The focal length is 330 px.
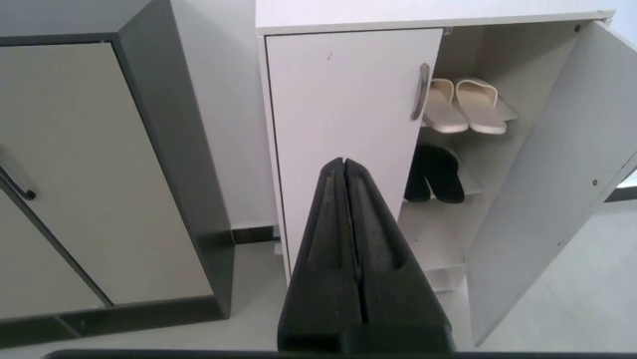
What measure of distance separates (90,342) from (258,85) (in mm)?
833

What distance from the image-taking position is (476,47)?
0.787 meters

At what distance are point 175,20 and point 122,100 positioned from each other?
0.297 metres

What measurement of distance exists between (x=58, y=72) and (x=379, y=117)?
1.584 ft

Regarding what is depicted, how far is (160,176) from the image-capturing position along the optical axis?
577 millimetres

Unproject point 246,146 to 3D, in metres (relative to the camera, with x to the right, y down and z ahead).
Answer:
(-0.200, -0.106, 0.904)

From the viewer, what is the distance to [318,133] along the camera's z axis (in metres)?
0.571

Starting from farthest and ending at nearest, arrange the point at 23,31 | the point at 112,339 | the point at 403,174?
1. the point at 112,339
2. the point at 403,174
3. the point at 23,31

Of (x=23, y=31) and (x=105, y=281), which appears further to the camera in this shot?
(x=105, y=281)

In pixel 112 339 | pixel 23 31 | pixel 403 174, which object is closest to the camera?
pixel 23 31

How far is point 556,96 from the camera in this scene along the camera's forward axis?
0.578m

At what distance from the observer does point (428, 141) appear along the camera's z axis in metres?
0.953

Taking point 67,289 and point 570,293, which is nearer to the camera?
point 67,289

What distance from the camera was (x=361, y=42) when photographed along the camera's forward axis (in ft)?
1.542

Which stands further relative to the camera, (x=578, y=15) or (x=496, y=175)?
(x=496, y=175)

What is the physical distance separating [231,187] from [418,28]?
0.709 m

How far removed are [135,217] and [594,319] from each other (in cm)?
128.3

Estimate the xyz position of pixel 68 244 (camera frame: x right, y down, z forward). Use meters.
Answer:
(-0.505, 0.121, 0.649)

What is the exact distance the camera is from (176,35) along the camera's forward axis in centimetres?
67.4

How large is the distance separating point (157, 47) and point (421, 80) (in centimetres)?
45.4

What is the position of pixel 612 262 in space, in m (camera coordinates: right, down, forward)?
(1.014, 0.269, 1.111)

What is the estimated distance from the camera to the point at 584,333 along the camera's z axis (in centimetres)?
94.2

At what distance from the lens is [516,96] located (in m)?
0.675
